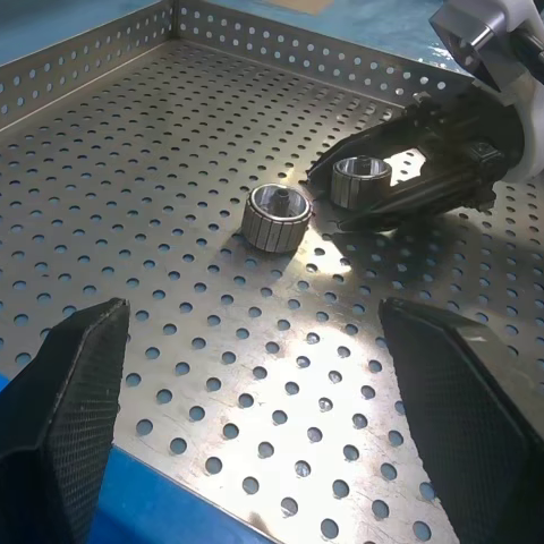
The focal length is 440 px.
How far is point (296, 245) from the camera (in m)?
0.243
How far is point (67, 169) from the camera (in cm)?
28.4
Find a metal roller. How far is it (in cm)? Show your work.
Position in the image: (277, 215)
Opposite edges: (266, 251), (285, 186)
Size in pixels = sqrt((285 - 266)^2 + (251 - 186)^2) = 68 px
Actual size ≈ 3.6 cm
Depth = focal length * actual size / size in pixels = 440 * 3.6 / 68 = 23.3 cm
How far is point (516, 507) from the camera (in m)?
0.061
